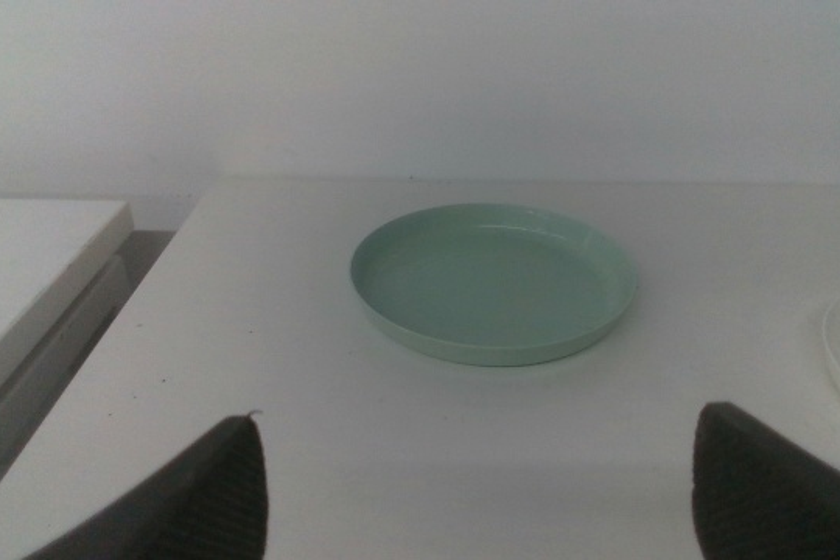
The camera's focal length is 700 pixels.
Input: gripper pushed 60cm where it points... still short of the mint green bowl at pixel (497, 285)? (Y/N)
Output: N
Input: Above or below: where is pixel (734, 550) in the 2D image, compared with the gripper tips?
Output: Below
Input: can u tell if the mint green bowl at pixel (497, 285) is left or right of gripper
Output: Right
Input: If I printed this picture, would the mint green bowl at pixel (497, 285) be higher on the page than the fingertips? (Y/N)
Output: Y
